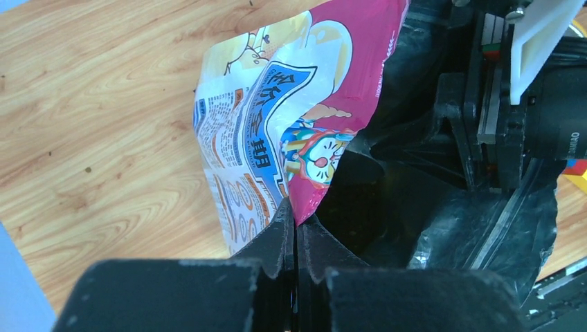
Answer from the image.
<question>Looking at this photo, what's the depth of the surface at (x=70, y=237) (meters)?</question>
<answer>0.431 meters.</answer>
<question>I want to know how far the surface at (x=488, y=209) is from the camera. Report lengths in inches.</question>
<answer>Close to 7.6 inches.</answer>
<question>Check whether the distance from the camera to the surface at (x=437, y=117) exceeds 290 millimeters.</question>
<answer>nope</answer>
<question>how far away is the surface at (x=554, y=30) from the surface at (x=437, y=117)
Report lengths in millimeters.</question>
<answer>Approximately 51 millimeters.</answer>
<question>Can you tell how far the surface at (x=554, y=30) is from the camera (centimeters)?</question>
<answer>Somewhere near 9.7 centimeters.</answer>
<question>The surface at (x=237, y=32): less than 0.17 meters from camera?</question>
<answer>nope</answer>
